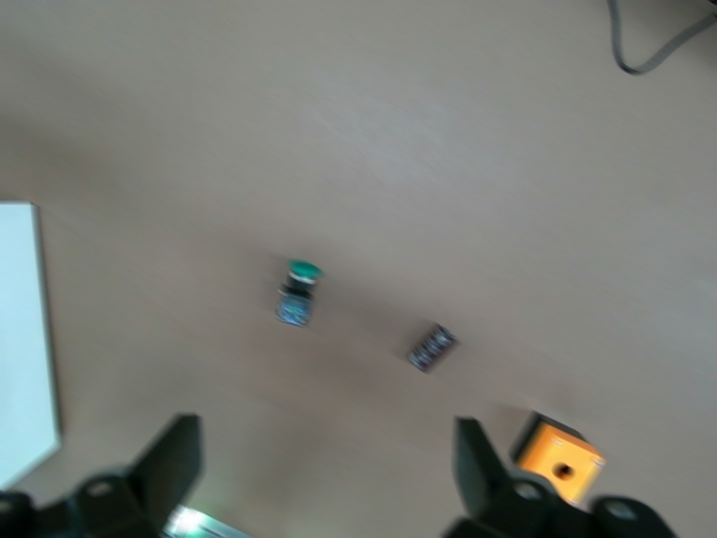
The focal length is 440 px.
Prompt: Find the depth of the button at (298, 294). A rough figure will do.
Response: The range from the camera to the button at (298, 294) is 56 centimetres.

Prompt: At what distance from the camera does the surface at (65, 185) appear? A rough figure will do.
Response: The surface at (65, 185) is at a depth of 57 centimetres.

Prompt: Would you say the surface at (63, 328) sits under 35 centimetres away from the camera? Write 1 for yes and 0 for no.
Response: 0

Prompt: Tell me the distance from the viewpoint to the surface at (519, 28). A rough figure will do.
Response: The camera sees the surface at (519, 28) at a depth of 52 centimetres.

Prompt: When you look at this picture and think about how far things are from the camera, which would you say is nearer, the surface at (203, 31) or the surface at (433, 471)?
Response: Of the surface at (433, 471) and the surface at (203, 31), the one nearer the lens is the surface at (203, 31).

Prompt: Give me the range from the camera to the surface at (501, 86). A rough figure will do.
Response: The surface at (501, 86) has a depth from the camera of 53 centimetres.

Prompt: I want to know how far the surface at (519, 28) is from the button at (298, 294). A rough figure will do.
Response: Straight-line distance, the surface at (519, 28) to the button at (298, 294): 42 centimetres.

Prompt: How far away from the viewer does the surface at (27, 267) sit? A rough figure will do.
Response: The surface at (27, 267) lies at roughly 57 centimetres from the camera.

